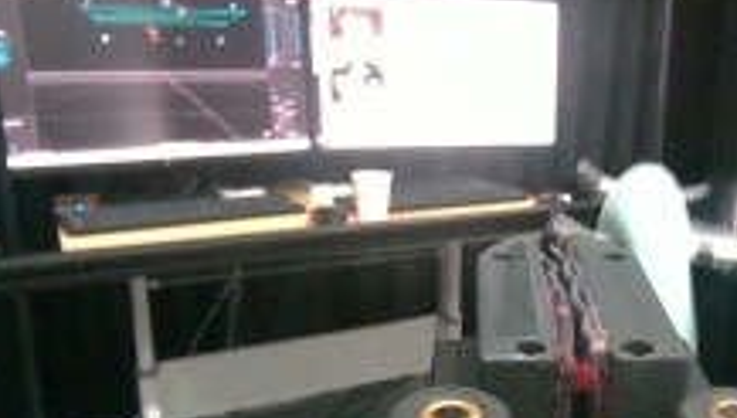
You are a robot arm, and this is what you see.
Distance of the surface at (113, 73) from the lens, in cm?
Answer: about 147.6 cm
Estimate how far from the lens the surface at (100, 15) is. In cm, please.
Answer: about 145.7 cm
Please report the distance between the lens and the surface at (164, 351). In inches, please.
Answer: about 74.9 in
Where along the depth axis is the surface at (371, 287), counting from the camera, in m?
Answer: about 2.097 m
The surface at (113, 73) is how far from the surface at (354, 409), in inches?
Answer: about 46.4 in
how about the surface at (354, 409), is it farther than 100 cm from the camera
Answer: yep
